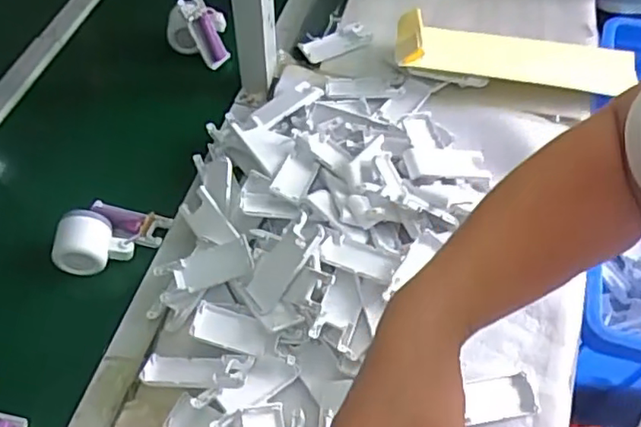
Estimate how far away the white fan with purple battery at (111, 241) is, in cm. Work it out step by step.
Edges: (55, 266), (170, 218)
Physical span ≈ 13.7 cm
Apparent span = sqrt((170 - 55)^2 + (266 - 218)^2) = 125 px
Focal length ≈ 610 px
Depth = focal length * physical span / apparent span = 610 * 13.7 / 125 = 66.9 cm
